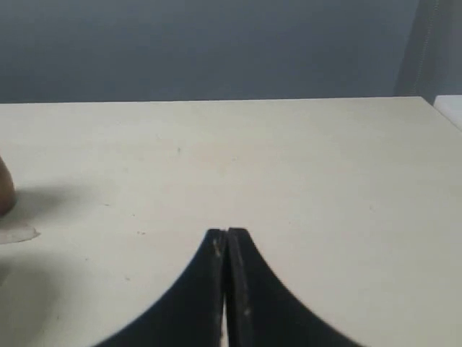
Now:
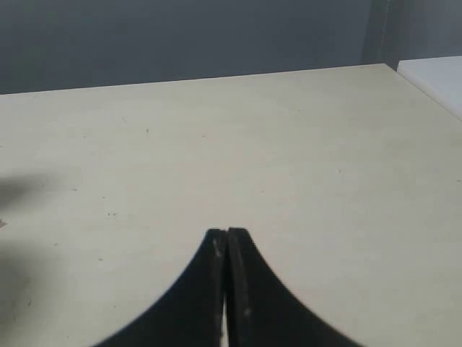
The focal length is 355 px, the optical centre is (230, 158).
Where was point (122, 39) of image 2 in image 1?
[160, 58]
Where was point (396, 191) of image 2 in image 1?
[430, 234]
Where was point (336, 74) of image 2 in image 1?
[369, 105]
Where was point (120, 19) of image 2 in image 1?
[160, 38]
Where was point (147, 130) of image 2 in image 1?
[179, 149]
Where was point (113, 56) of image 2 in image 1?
[150, 73]
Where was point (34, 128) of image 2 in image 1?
[72, 140]
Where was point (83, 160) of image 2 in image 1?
[116, 175]
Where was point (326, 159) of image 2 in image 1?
[357, 193]
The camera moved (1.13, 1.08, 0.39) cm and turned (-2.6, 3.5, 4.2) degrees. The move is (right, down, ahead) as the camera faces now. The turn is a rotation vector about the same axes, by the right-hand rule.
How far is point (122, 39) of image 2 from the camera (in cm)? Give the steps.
Same point in image 1: (160, 58)
Lens distortion: small
Without the rotation = (160, 58) rotated by (2.6, -3.5, -4.2) degrees = (128, 45)
Parallax in x = 128 - 122 = 6 px, too small to triangulate
Depth by eye ≈ 84.4 cm
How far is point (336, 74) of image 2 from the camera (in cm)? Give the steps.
Same point in image 1: (369, 105)
Lens distortion: small
Without the rotation = (369, 105) rotated by (2.6, -3.5, -4.2) degrees = (341, 81)
Parallax in y = 81 - 74 = 7 px, too small to triangulate
Depth by eye ≈ 66.6 cm
